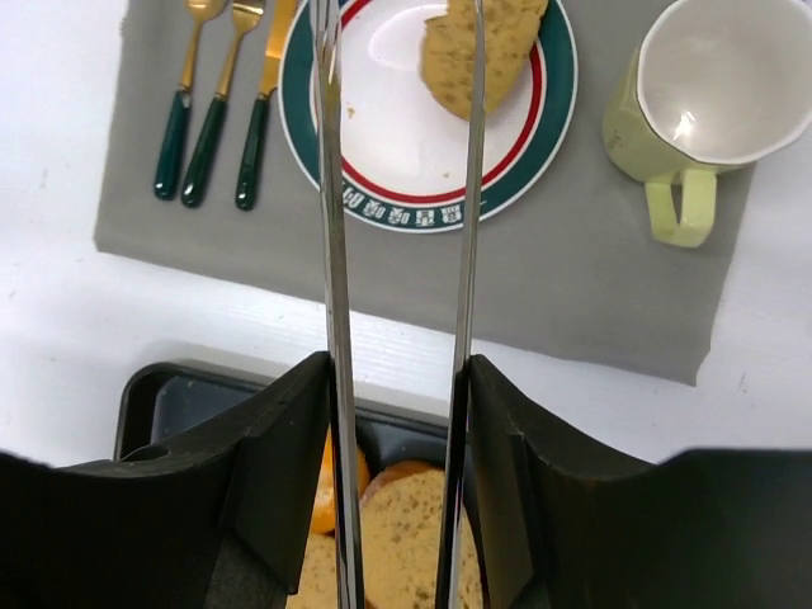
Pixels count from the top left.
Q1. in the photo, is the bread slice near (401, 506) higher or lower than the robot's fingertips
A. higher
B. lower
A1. B

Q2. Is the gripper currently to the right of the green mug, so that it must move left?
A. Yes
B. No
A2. B

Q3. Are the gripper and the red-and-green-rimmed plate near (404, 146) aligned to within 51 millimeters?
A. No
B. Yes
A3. A

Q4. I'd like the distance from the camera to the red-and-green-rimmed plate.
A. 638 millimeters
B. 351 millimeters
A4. B

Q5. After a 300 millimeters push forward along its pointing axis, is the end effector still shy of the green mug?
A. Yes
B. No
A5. B

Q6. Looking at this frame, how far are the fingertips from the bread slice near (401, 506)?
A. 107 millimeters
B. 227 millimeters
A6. B

